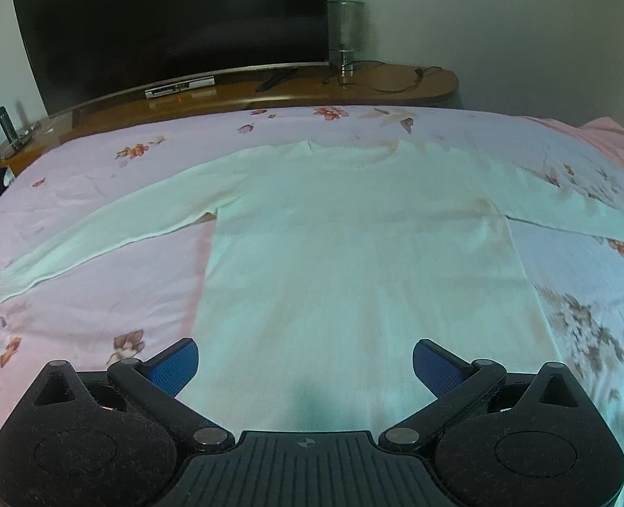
pixel of the white sweater:
(364, 267)
range the spot at (111, 399) to the wooden desk at (394, 88) (cm):
108
TV position in the image:
(167, 22)
